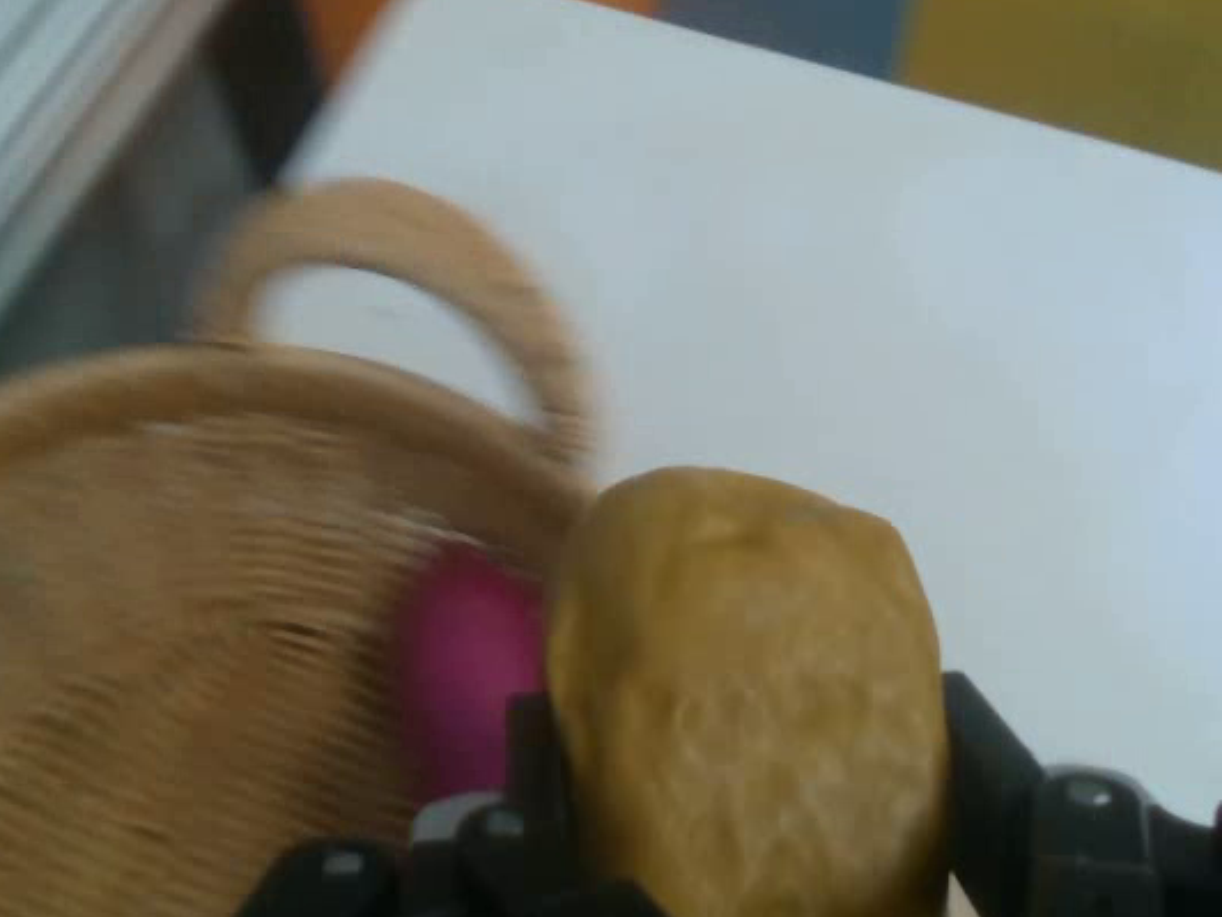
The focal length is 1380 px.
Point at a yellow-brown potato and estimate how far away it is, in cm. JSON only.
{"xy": [752, 713], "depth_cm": 15.5}
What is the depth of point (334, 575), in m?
0.40
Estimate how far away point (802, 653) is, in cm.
15.9
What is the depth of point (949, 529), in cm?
40.7
